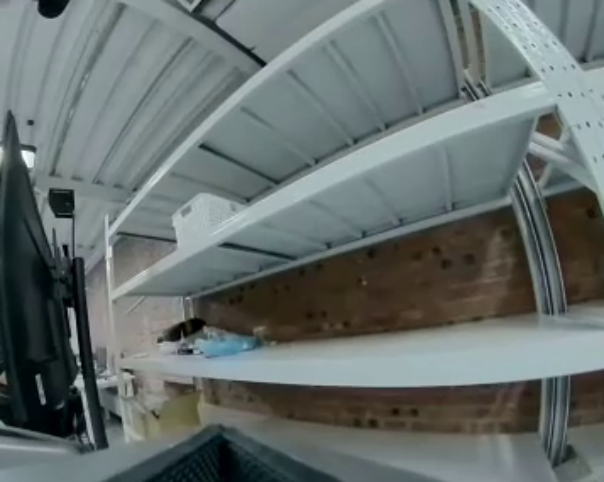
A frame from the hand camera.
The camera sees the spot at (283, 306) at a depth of 136.1 centimeters.
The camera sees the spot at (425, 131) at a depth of 48.9 centimeters.
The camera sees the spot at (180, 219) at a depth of 101.4 centimeters.
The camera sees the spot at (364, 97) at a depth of 95.4 centimeters.
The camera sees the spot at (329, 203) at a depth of 77.6 centimeters.
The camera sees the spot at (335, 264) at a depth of 125.9 centimeters.
